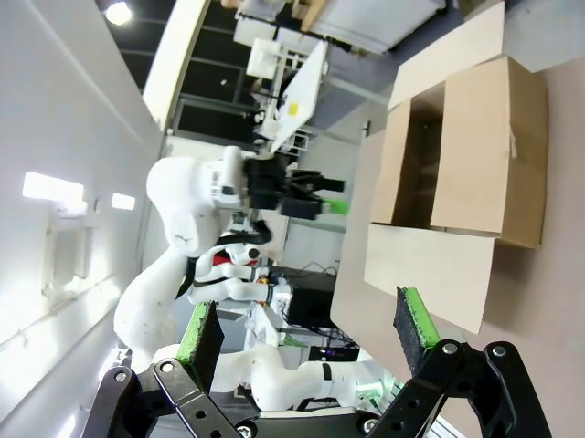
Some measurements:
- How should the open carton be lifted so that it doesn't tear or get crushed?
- Support its base, don't pull the flaps
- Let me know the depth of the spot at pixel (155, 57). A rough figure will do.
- The depth is 5.4m.
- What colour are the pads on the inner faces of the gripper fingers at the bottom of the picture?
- Bright green
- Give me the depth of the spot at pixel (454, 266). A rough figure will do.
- Estimated at 0.4m.
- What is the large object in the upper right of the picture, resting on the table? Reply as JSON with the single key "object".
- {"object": "cardboard box"}
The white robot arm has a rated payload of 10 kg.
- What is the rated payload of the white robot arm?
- 10 kg
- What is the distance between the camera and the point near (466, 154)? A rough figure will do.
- 0.4m, roughly.
